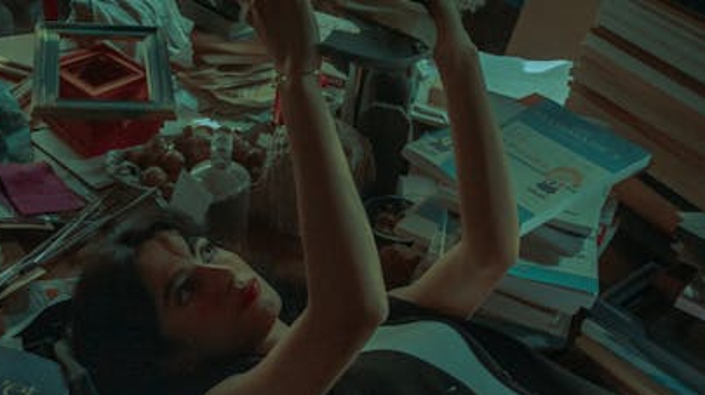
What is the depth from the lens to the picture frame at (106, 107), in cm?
131.2
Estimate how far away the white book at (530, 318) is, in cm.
108.3
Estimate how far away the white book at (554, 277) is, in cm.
105.7
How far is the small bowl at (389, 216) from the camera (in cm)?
120.3
